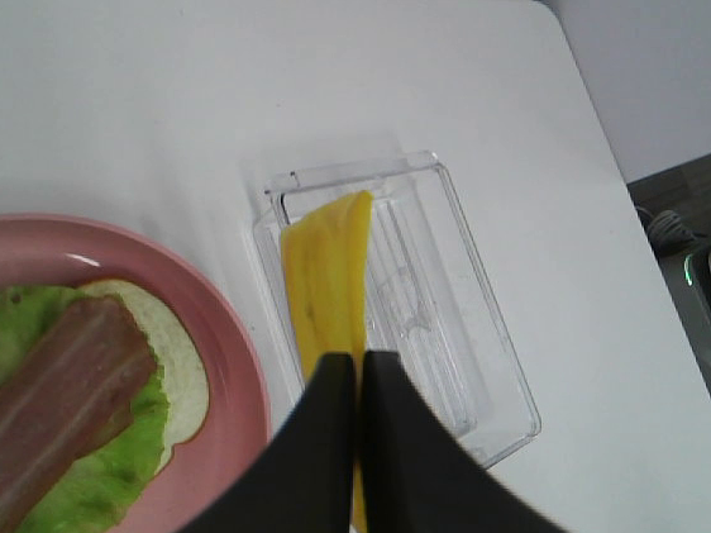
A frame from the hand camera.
The distance between the lens and the surface at (569, 499) is 48.1 centimetres.
The nearer to the camera, of the surface at (430, 14) and the surface at (10, 28), is the surface at (10, 28).
From where the picture was taken, the surface at (709, 77) is about 54.6 centimetres away.
Between the surface at (348, 415) and the surface at (204, 109), the one lying at greater depth is the surface at (204, 109).
